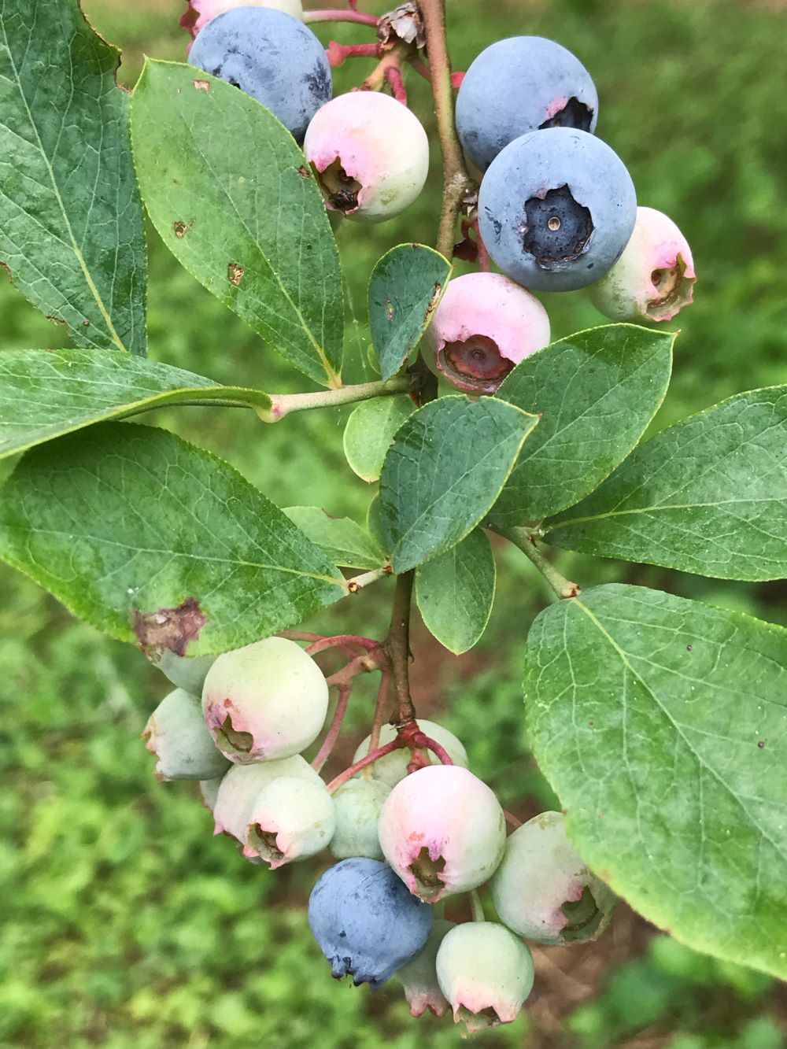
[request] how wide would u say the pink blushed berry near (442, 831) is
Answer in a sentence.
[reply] The width of the pink blushed berry near (442, 831) is 1.3 centimeters.
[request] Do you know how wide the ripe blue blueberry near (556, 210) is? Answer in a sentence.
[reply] The estimated width of the ripe blue blueberry near (556, 210) is 1.6 centimeters.
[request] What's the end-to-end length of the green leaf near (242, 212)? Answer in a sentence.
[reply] At full length, the green leaf near (242, 212) measures close to 3.8 centimeters.
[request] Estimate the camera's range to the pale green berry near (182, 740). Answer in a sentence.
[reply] Seen from the camera, the pale green berry near (182, 740) lies at a depth of 16.4 centimeters.
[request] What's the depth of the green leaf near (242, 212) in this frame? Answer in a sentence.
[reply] The camera is separated from the green leaf near (242, 212) by 15.0 centimeters.
